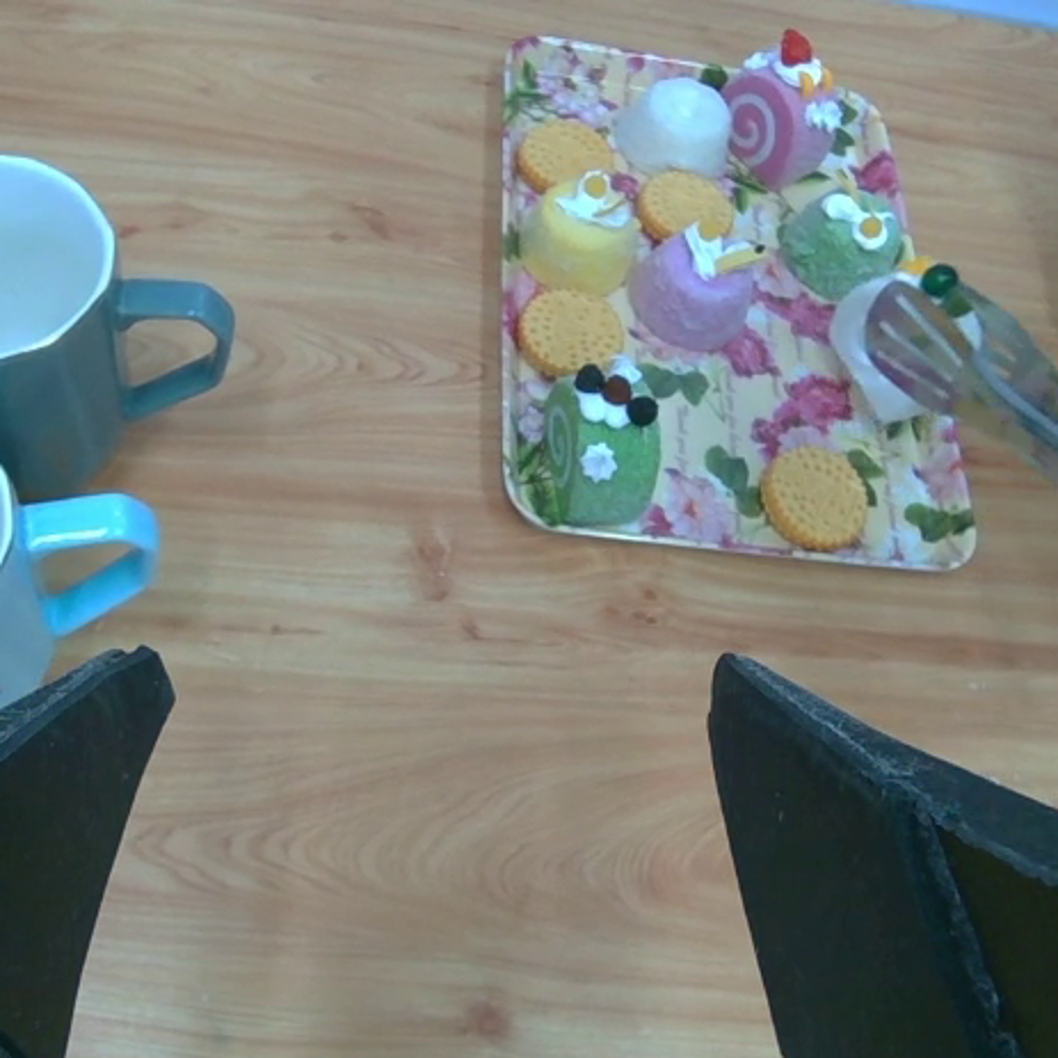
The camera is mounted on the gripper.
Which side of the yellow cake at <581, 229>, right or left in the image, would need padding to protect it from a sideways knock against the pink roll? Right
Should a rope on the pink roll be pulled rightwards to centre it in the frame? No
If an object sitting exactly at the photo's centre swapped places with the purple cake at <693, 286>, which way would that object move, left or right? Right
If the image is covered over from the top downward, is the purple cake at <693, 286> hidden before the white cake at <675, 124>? No
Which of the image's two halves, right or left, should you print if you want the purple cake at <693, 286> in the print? Right
